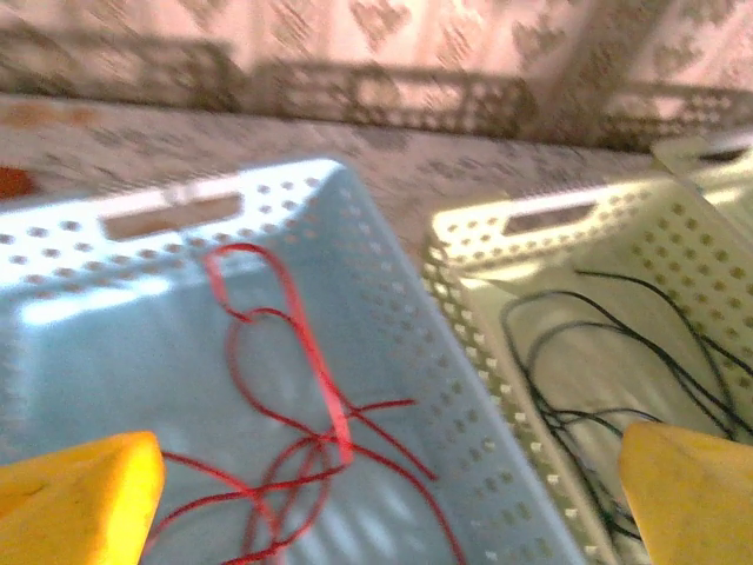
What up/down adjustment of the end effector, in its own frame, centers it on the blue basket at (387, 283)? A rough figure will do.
Shift 4 cm down.
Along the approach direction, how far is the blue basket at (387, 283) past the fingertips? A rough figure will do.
Still 16 cm.
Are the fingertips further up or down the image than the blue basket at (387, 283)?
In the image, the fingertips appear further down.
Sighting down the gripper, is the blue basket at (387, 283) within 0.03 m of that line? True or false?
False.
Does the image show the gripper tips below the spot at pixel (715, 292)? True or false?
True.
